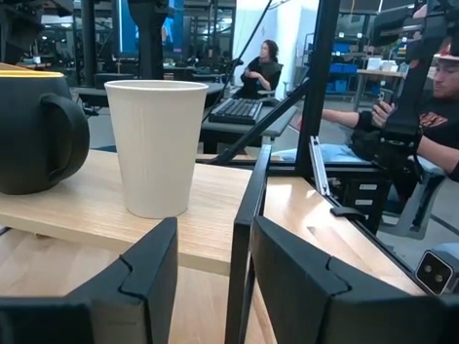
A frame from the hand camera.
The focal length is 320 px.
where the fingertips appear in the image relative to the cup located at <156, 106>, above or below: Below.
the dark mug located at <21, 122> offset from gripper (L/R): Left: 14.3 centimeters.
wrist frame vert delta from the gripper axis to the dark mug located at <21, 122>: Up: 1.2 centimeters.
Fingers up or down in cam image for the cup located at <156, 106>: Up.
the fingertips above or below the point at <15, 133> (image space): Below.
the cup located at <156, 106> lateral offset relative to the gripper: Left: 3.2 centimeters.
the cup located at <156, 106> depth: 21.9 centimeters.
